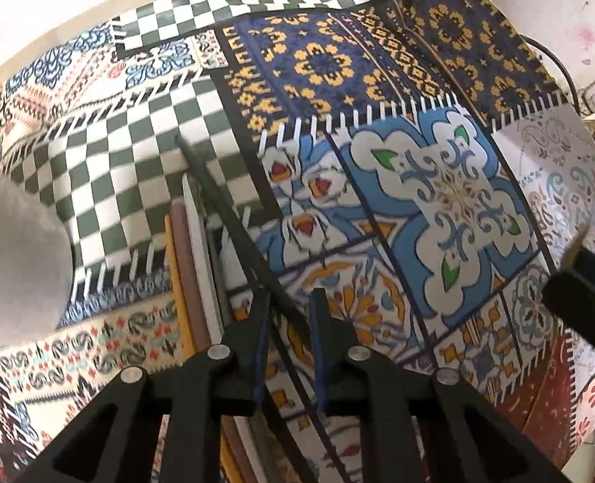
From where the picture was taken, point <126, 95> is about 144 mm away.
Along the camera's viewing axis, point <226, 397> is 67 mm out.
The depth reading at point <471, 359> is 134 mm.
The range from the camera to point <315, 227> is 139 mm.
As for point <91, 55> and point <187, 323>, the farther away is point <91, 55>.
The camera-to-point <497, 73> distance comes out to 146 mm.
